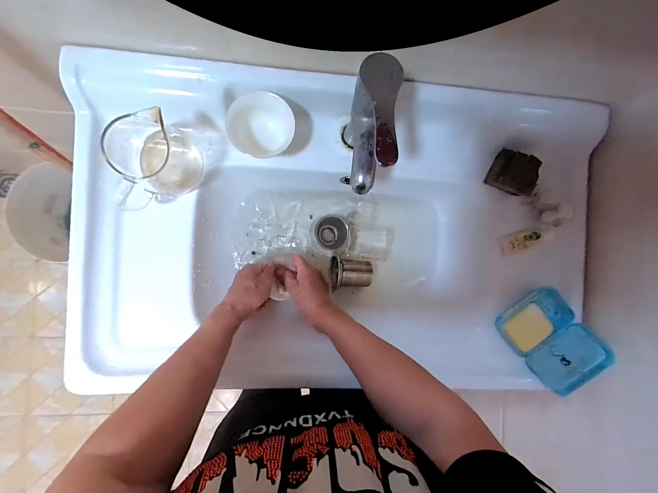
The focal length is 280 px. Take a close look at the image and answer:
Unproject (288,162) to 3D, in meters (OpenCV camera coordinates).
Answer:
(-0.066, -0.136, 0.453)

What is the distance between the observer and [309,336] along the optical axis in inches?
19.79

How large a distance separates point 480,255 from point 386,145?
330 millimetres

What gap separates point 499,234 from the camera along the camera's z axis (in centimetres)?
48.1

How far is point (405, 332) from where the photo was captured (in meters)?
0.547

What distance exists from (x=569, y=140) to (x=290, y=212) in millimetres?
478

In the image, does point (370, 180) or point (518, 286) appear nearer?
point (370, 180)

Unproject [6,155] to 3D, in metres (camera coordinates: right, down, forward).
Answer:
(-1.170, -0.329, 1.006)

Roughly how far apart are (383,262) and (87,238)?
487 millimetres

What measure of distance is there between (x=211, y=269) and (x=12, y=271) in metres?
1.229

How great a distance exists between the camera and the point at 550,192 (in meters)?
0.453

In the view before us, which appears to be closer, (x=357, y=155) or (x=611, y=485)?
(x=357, y=155)

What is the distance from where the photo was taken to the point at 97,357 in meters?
0.399

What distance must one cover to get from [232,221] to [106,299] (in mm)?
220

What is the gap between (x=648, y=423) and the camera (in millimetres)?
384

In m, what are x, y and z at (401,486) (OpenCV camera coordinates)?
(0.054, 0.178, 0.206)

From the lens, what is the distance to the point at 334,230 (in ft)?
1.849

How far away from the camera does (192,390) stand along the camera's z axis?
31.7cm

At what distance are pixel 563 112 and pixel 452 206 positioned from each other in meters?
0.207

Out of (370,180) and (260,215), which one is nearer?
(370,180)

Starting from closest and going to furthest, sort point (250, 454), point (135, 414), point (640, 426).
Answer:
point (250, 454) → point (135, 414) → point (640, 426)

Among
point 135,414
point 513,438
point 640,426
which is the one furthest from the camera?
point 513,438

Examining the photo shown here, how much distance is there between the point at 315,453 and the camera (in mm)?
225
